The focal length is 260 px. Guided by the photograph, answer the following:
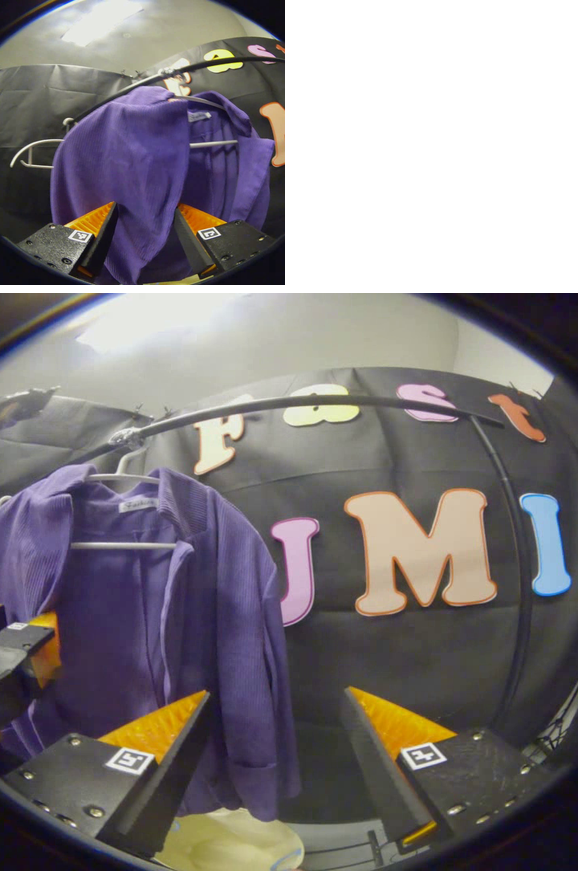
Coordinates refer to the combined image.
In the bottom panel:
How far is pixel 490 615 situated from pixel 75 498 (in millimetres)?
759

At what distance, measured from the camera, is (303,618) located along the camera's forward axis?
0.591 metres

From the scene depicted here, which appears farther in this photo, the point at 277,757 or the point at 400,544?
the point at 400,544

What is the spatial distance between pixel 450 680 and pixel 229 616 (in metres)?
0.524

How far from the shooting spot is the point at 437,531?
49.0 cm

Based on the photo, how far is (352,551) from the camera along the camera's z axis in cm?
55.3

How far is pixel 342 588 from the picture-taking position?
22.19 inches

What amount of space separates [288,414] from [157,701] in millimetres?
860

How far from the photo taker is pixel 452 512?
18.85 inches

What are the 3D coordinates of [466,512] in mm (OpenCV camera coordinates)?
(412, -183, 468)

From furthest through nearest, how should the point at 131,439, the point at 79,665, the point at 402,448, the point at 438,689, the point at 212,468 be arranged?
the point at 212,468 > the point at 402,448 > the point at 438,689 > the point at 131,439 > the point at 79,665

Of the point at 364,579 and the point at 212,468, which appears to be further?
the point at 212,468

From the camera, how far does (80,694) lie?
0.580ft

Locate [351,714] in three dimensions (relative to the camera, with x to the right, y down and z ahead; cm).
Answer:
(3.6, 8.3, 12.2)

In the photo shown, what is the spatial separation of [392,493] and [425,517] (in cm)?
9.4

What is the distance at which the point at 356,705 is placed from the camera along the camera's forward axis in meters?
0.120

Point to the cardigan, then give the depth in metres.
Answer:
(137,630), 0.241 metres

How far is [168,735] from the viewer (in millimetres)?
82
